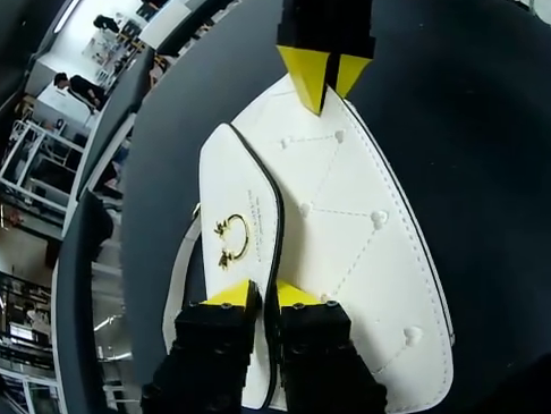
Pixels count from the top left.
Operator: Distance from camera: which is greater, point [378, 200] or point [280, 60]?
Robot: It's point [280, 60].
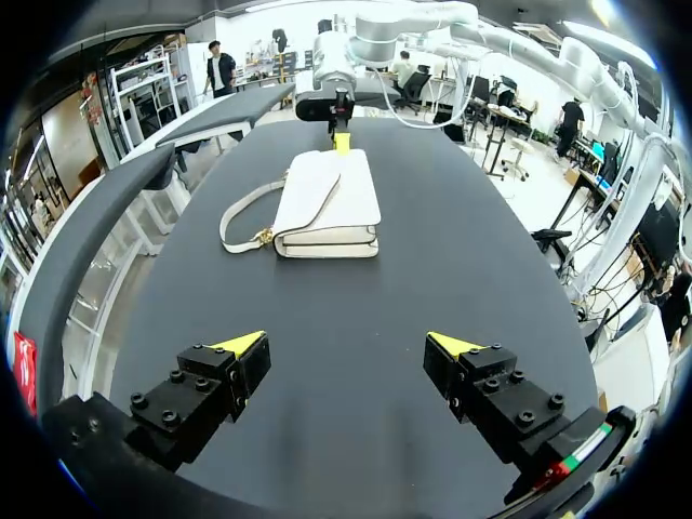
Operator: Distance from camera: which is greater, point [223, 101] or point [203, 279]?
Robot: It's point [223, 101].
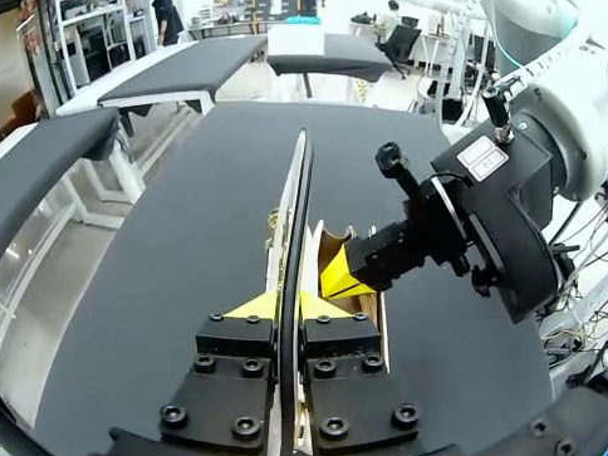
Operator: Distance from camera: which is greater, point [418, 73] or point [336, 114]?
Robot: It's point [418, 73].
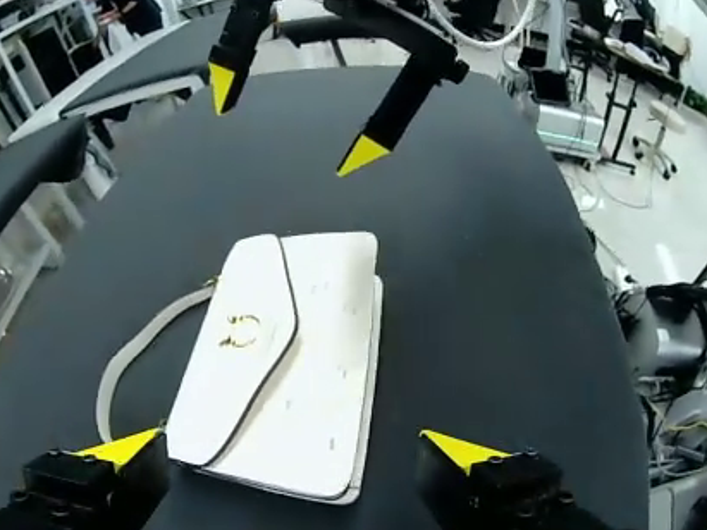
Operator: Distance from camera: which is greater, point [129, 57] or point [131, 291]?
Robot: It's point [129, 57].
